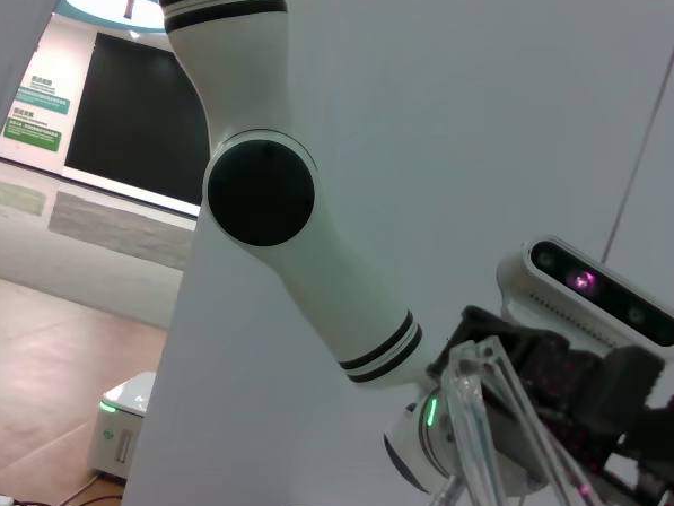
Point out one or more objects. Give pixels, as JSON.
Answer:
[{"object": "clear glasses", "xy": [473, 432]}]

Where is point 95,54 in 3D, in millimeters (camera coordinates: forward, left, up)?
(3852, 1340, 1101)

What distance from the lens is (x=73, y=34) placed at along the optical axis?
13.148 ft

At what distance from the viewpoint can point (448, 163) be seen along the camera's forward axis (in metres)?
0.661

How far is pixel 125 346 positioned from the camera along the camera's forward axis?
285.4cm

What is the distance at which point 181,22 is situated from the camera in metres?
0.377

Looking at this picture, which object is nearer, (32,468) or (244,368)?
(244,368)

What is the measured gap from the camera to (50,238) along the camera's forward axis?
12.038ft

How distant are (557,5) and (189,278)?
0.442m

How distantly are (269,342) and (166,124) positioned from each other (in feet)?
10.847

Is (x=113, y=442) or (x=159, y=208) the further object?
(x=159, y=208)

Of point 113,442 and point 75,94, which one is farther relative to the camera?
point 75,94

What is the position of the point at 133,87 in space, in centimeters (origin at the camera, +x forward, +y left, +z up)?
(381.7, 112.1, 91.4)

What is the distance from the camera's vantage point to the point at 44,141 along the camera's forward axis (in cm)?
403.8

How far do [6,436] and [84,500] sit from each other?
0.351 m

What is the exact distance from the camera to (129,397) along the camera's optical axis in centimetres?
191.8

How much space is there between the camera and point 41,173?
166.42 inches

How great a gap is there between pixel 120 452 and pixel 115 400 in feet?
0.450
